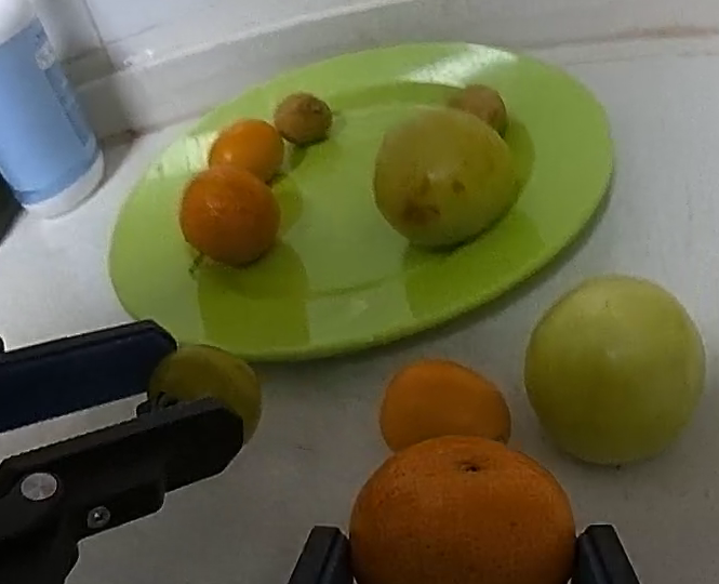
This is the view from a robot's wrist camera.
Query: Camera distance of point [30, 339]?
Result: 29.3 centimetres
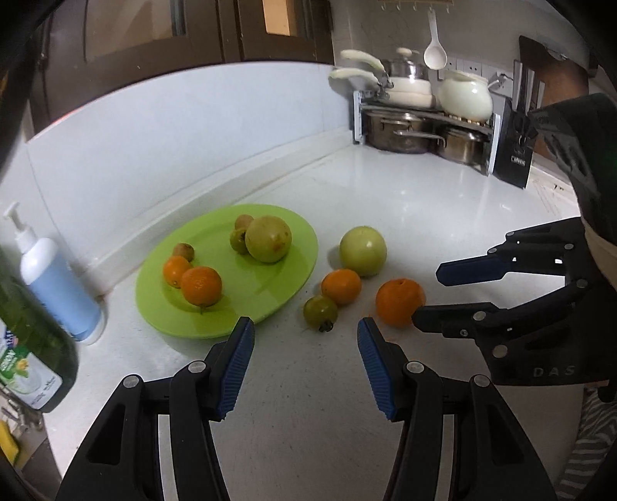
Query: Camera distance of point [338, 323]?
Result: 19.9 centimetres
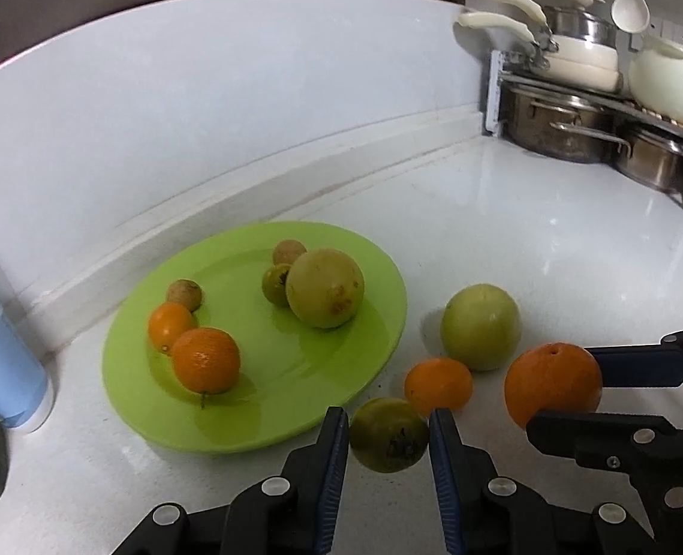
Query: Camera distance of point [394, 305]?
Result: 23.3 centimetres
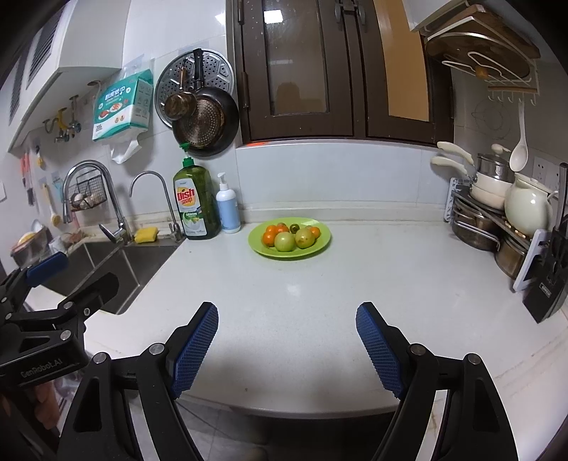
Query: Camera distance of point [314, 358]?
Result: 29.0 centimetres
